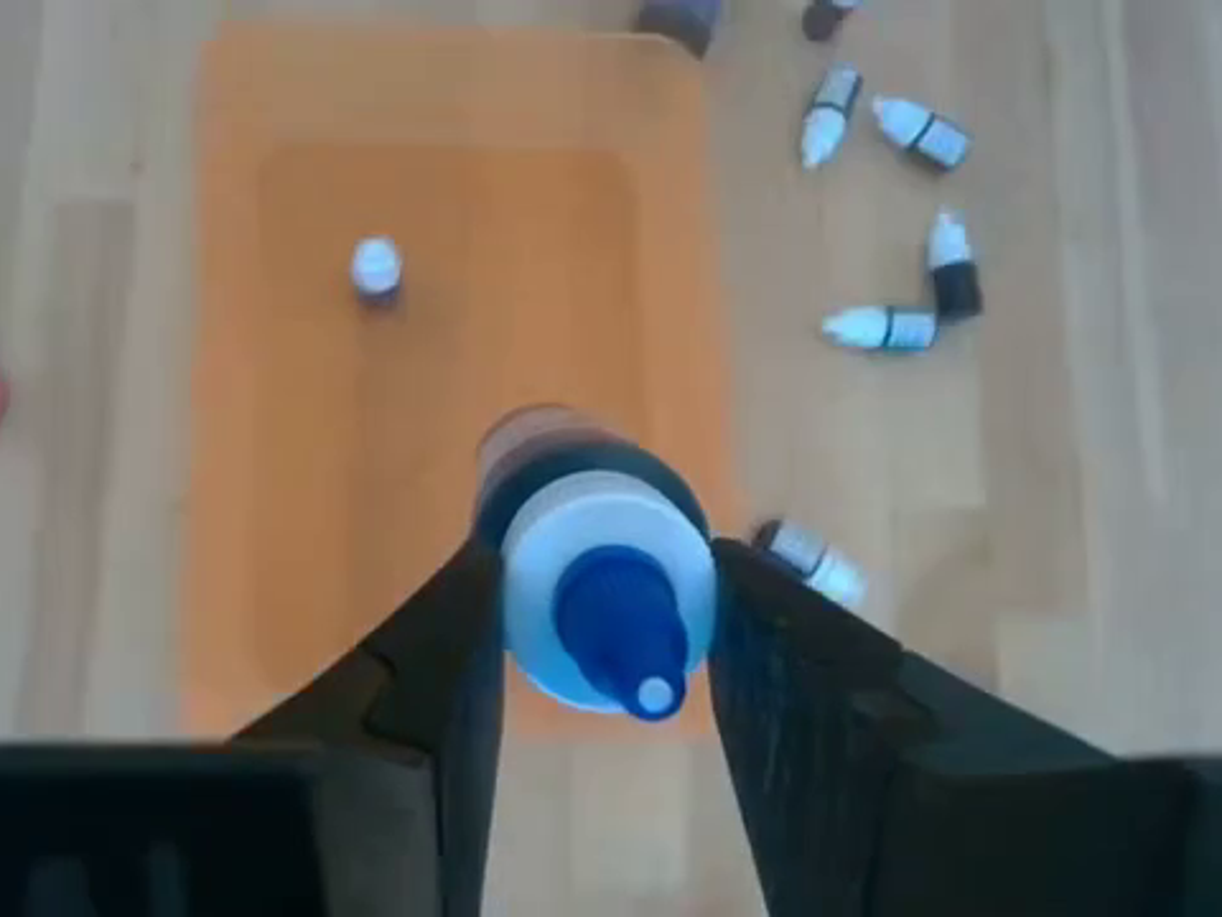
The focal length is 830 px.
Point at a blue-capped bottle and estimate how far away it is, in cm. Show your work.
Location: (594, 523)
Edge pixels: (505, 562), (711, 562)
Size in pixels = 711 - 505 = 206 px
True size ≈ 2.4 cm
Depth = focal length × true size / size in pixels = 830 × 2.4 / 206 = 9.7 cm
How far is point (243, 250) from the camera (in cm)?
34.6
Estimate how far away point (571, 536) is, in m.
0.098
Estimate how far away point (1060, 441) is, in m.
0.380
